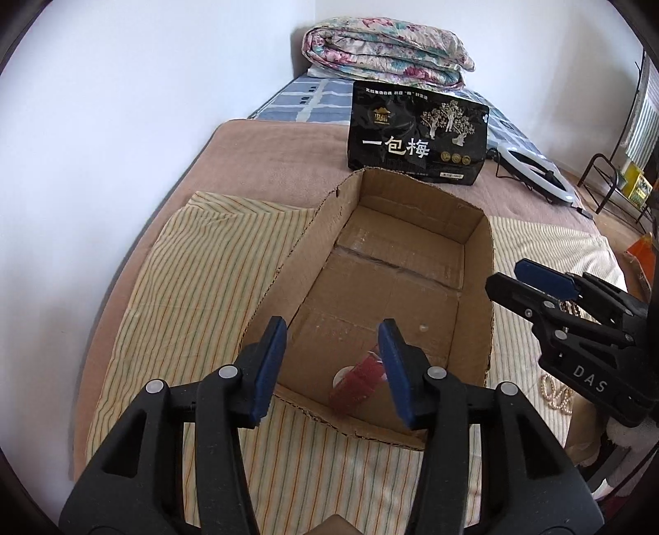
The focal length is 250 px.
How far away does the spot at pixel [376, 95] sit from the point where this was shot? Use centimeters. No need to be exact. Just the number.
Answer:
31
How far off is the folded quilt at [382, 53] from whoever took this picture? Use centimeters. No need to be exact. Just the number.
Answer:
77
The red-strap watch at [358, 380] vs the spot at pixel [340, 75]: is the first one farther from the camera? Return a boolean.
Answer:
false
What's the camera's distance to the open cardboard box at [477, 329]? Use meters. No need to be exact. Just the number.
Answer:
0.19
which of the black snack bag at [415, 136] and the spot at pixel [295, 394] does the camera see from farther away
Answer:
black snack bag at [415, 136]
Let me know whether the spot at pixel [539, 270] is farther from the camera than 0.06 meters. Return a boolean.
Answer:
true
